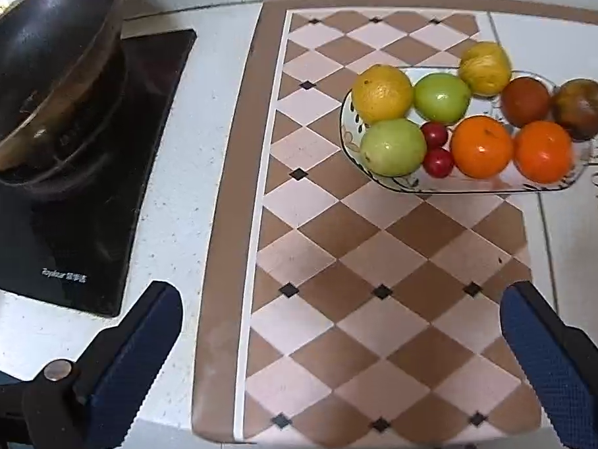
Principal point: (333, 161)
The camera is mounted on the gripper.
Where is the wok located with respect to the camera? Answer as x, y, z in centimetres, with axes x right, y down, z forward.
(-44.5, -12.6, 43.1)
